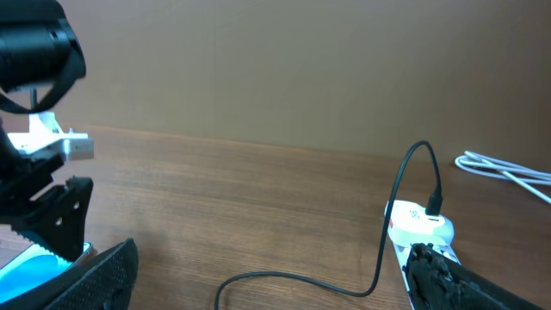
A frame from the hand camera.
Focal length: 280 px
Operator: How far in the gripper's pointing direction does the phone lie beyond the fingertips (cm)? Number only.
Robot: 14.8
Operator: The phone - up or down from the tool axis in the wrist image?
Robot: down
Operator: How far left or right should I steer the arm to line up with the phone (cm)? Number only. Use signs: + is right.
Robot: -25.7
